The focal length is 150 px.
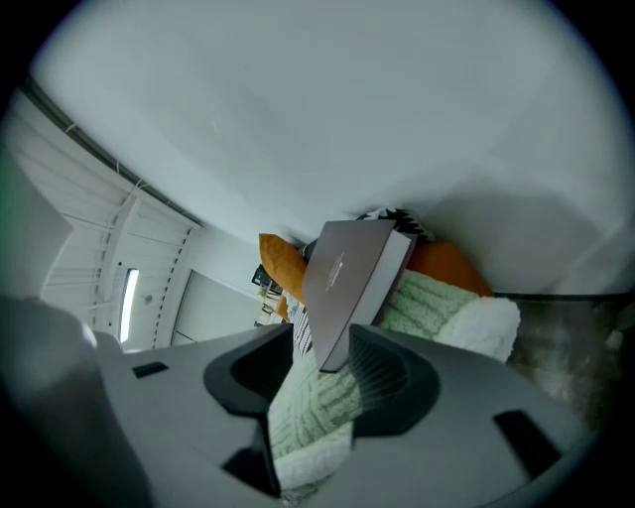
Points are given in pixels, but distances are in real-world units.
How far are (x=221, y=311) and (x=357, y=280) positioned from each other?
365.3 centimetres

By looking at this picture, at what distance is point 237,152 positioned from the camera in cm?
24.3

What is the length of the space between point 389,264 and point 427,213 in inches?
6.38

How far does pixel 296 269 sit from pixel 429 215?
1.698ft

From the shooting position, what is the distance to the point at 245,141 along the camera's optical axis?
208mm

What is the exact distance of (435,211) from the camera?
0.637 ft

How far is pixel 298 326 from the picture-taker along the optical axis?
3.565 feet

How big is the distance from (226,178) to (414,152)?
44.9cm

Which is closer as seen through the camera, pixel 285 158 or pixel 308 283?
pixel 285 158

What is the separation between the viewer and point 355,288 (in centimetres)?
12.8

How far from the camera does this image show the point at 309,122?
14.7 cm

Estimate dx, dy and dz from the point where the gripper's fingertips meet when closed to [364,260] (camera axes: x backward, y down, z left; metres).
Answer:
(-0.026, -0.043, -0.050)

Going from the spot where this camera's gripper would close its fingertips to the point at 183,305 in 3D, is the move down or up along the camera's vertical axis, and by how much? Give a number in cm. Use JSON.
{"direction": "down", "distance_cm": 120.1}

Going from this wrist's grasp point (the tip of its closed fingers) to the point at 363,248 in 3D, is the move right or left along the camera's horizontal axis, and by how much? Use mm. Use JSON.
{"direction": "right", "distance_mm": 52}

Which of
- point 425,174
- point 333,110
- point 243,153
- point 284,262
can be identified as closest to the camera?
point 333,110

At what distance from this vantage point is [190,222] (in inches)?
89.47

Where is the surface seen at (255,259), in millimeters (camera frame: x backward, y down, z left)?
(-2979, 213, 1291)

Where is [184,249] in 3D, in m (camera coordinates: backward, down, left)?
(-2.571, 0.006, 2.853)

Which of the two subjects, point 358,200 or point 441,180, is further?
point 358,200

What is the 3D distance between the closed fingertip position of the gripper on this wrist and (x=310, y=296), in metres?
0.133

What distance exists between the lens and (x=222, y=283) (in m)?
2.802

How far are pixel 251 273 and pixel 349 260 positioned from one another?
10.351ft

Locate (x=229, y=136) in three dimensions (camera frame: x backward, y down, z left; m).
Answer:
(-0.203, -0.199, 0.154)

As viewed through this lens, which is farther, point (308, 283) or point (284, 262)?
point (284, 262)

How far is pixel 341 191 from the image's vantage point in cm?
25.6

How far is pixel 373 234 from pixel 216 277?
344.7 cm

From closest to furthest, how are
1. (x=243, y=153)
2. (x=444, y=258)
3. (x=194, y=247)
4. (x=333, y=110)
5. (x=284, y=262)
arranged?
(x=333, y=110) → (x=444, y=258) → (x=243, y=153) → (x=284, y=262) → (x=194, y=247)
